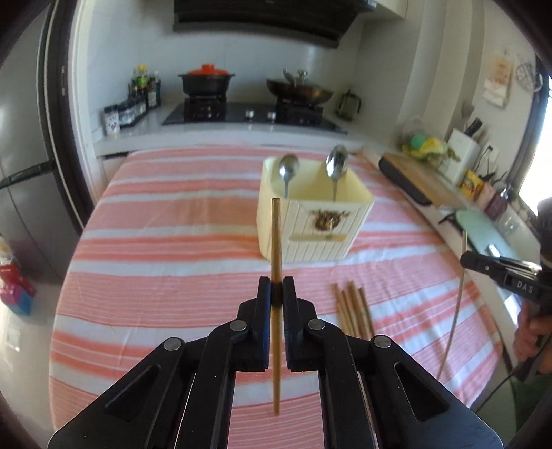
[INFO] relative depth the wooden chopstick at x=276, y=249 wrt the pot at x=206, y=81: -53.1 cm
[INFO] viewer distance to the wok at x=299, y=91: 73.0 cm
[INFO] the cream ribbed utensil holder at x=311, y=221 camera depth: 28.8 cm
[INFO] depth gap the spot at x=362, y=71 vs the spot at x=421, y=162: 17.1 cm
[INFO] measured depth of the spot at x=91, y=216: 33.8 cm
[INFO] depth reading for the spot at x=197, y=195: 43.4 cm
